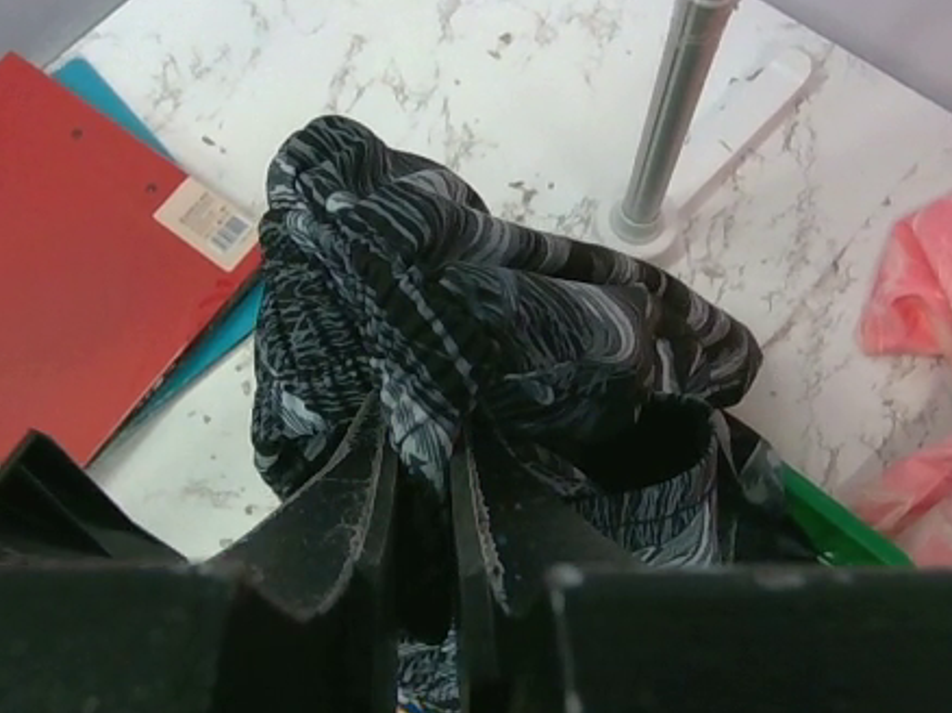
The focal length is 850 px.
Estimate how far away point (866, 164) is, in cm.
59.8
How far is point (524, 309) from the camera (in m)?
0.14
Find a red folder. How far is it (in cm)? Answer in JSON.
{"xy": [31, 264], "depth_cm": 61.5}
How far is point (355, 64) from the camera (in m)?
0.68
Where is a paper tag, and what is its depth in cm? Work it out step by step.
Position in the image: (198, 216)
Edges: (192, 244), (225, 199)
Size in the image = sqrt((225 - 192)^2 + (244 - 199)^2) = 56 px
Real size ≈ 4.1 cm
Distance = focal length * real size / size in the image = 850 * 4.1 / 56 = 62.2 cm
